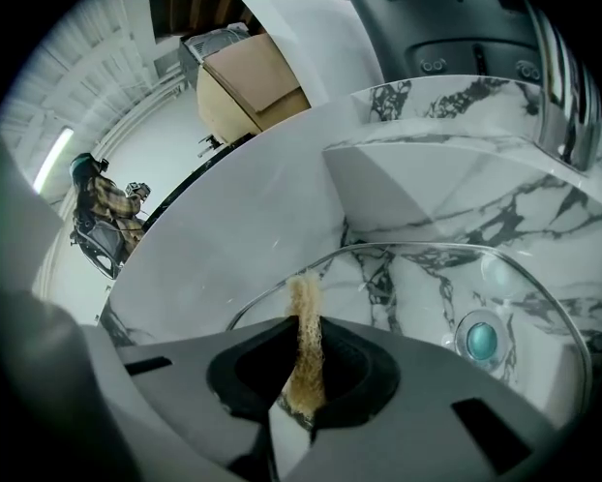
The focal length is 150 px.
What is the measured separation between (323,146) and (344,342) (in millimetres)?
161

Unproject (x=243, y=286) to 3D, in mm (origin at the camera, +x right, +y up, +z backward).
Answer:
(-57, -45, -135)

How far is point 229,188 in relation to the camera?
0.10 metres

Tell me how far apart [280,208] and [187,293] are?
0.367ft

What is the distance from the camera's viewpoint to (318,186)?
0.477ft

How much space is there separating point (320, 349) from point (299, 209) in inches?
4.83

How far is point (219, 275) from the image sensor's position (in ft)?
0.38

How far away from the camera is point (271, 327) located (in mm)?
83

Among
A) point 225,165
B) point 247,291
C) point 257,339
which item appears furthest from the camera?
point 247,291

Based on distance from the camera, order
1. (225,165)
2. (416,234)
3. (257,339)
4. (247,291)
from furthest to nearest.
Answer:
(247,291) → (416,234) → (225,165) → (257,339)

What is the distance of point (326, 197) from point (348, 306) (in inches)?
4.79

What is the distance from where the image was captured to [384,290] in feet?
0.46

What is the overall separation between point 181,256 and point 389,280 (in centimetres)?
19.9

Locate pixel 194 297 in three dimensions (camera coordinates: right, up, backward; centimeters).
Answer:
(-9.5, -5.0, -10.8)

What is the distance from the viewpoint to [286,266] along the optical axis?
160 millimetres

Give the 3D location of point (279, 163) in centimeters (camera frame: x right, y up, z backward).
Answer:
(-1.8, 6.6, -11.5)

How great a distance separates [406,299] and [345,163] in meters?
0.15

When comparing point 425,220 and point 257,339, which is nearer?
point 257,339

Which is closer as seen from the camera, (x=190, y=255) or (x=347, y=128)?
(x=190, y=255)

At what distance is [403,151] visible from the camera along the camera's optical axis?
7.6 cm

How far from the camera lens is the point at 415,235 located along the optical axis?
0.12 metres

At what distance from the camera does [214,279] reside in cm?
11.5

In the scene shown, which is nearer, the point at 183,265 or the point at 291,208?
the point at 183,265
